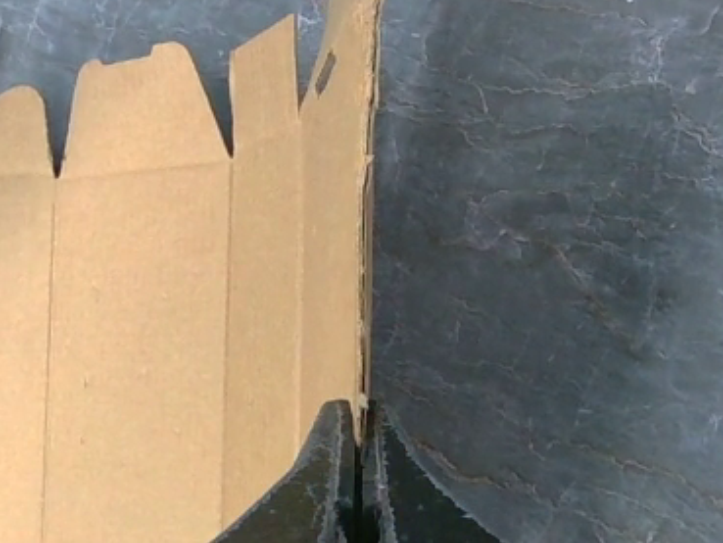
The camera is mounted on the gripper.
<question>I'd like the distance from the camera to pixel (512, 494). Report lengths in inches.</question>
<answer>10.6 inches</answer>
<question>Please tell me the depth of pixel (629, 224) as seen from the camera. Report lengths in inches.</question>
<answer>10.9 inches</answer>
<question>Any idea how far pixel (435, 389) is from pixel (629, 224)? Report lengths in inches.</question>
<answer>3.6 inches</answer>
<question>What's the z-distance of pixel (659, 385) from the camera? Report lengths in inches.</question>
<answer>10.4 inches</answer>
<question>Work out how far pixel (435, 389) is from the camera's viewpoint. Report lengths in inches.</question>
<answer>11.2 inches</answer>
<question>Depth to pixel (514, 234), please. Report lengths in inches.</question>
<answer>11.4 inches</answer>
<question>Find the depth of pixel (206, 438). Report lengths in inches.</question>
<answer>10.5 inches</answer>
